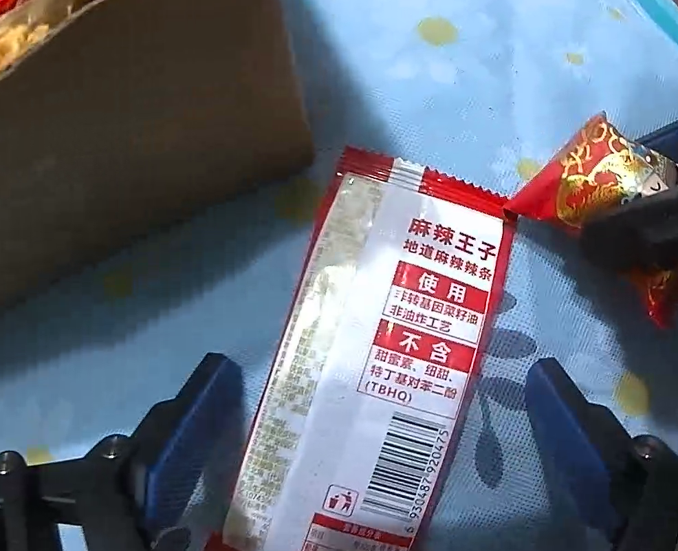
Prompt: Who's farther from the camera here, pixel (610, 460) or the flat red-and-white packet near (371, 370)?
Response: The flat red-and-white packet near (371, 370).

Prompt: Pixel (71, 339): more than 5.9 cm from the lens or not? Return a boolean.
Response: True

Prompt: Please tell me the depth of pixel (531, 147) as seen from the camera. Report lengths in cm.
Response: 12.7 cm.

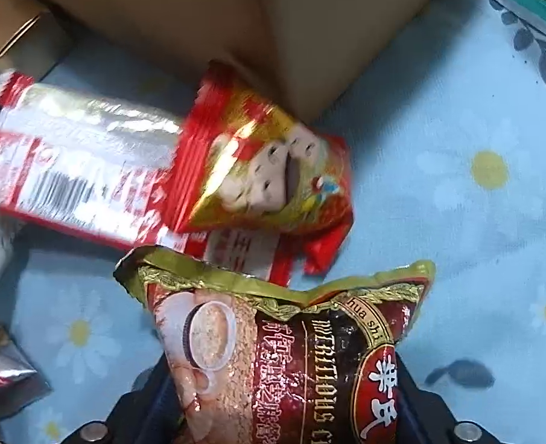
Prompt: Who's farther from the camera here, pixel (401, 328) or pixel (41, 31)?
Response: Pixel (41, 31).

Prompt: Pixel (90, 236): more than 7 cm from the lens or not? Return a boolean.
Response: True

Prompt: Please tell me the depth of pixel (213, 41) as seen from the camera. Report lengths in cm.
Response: 9.9 cm.

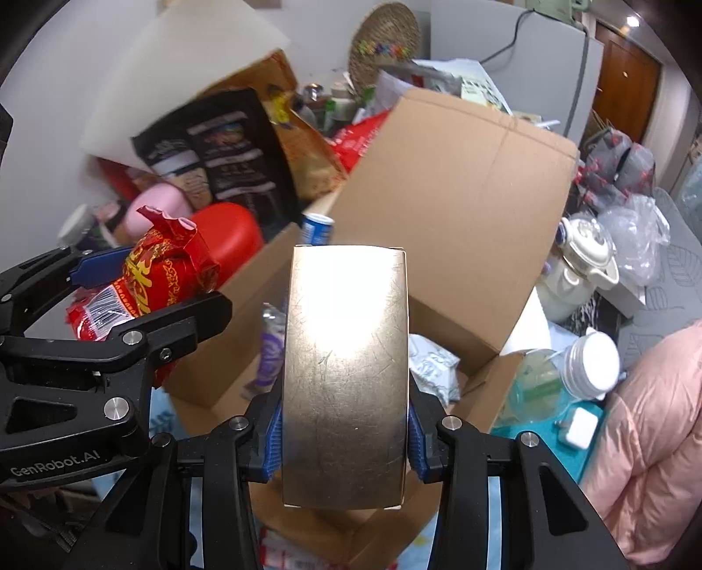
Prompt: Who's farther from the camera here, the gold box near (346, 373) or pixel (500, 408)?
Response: Pixel (500, 408).

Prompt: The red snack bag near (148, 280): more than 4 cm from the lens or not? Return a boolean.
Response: True

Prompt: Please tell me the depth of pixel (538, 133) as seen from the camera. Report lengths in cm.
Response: 20.1 cm.

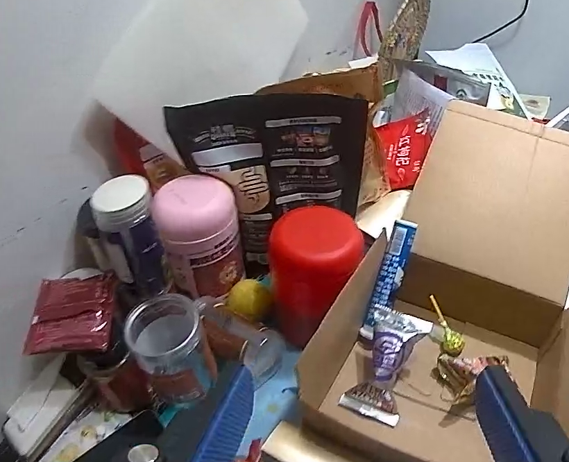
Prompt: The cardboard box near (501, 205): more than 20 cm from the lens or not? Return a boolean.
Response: True

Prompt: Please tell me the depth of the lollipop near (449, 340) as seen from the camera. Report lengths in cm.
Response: 47.4 cm.

